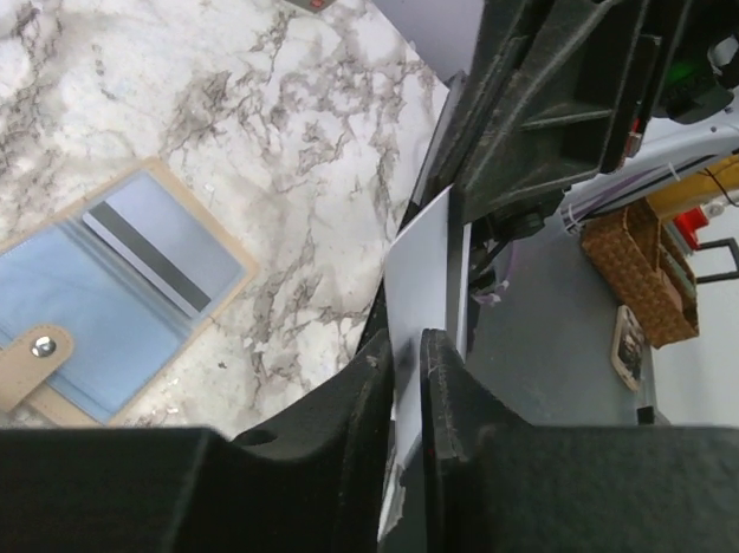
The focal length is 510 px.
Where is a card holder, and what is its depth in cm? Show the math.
Pixel: (64, 284)
Edges: (28, 236), (157, 371)
Span in the image = √((157 - 28)² + (371 - 236)²) = 187 px
Actual span ≈ 10.0 cm
Depth = focal length · actual span / span in the image = 510 · 10.0 / 187 = 27.3 cm
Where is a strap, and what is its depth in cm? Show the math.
Pixel: (15, 375)
Edges: (7, 348), (39, 385)
Span in the image = √((39 - 7)² + (385 - 348)²) = 49 px
Actual span ≈ 2.2 cm
Depth = focal length · actual span / span in the image = 510 · 2.2 / 49 = 22.9 cm
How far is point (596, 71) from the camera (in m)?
0.176
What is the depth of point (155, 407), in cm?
29.4
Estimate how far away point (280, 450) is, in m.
0.064
